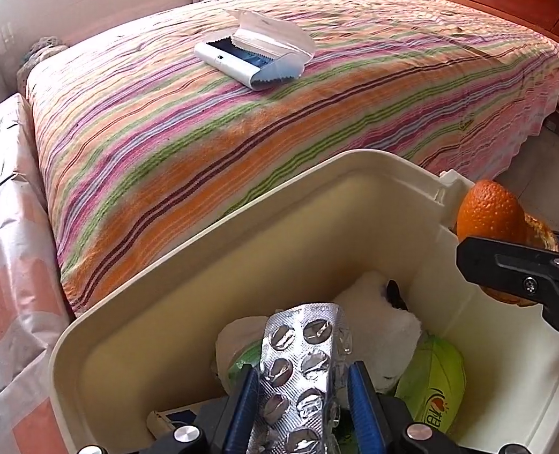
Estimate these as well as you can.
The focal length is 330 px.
Q: Find how much deeper the surface at (373, 104) is than the surface at (82, 218) in this image. Report lengths in centimeters.
A: 8.4 cm.
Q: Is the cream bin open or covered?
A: The bin is open at the top.
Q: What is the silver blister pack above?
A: the inside of a cream bin
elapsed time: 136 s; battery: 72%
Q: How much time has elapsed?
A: 136 s
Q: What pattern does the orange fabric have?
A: It has multicoloured stripes.
Q: Could you figure out which of the surface at (423, 97) and the surface at (331, 179) is farther away?
A: The surface at (423, 97).
Q: Which object, the surface at (119, 208) or the open bin at (250, 256), has more distance to the camera?
A: The surface at (119, 208).
Q: Could you check which is nearer to the camera, the surface at (101, 339) or the blister pack at (300, 406)?
A: The blister pack at (300, 406).
